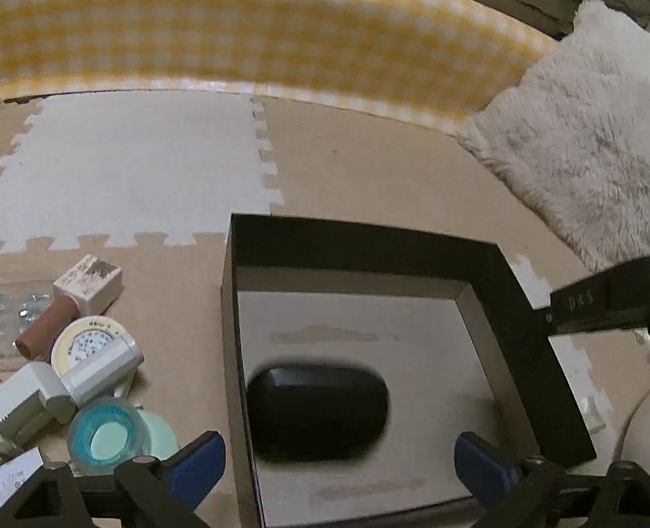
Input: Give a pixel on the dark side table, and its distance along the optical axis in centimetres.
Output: I can't see the dark side table here.
Input: Work out how far the black box at pixel (529, 320) is from the camera's viewpoint.
Output: approximately 25.6 cm
